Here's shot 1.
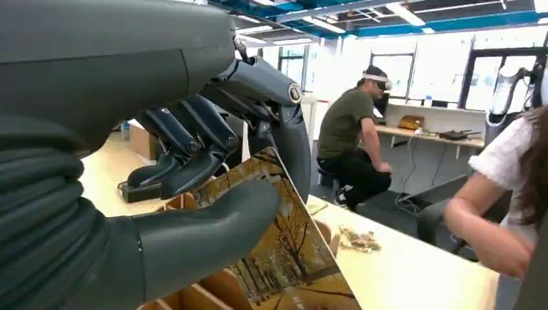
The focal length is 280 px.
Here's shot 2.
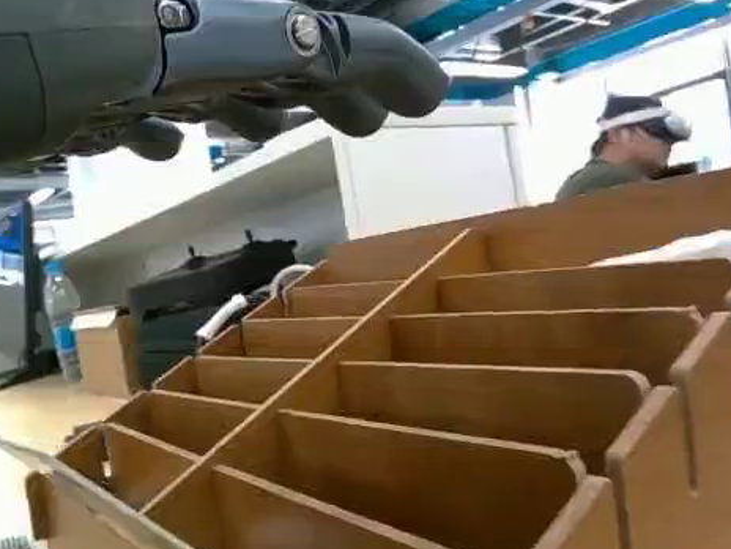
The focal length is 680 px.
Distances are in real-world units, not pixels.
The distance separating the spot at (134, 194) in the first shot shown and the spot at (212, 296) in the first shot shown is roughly 44 centimeters.
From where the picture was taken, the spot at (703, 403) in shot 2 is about 13 centimeters away.
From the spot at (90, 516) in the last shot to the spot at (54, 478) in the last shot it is 4 centimeters.
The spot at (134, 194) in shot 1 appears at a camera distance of 57 centimeters.
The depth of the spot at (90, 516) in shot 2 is 18 centimeters.
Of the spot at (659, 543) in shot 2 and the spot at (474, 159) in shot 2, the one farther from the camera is the spot at (474, 159) in shot 2.
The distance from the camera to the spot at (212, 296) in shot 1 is 21 centimeters.
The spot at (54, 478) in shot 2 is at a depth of 22 centimeters.
